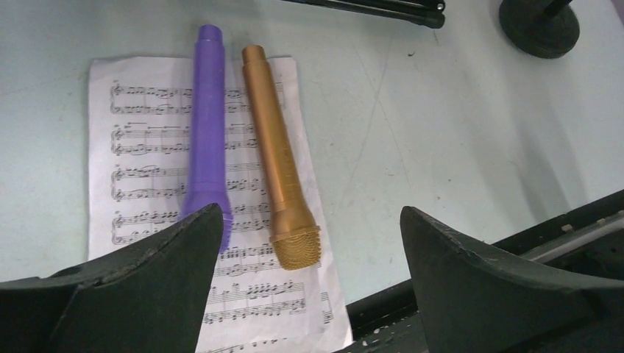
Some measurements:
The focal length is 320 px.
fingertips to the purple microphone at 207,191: 16 centimeters
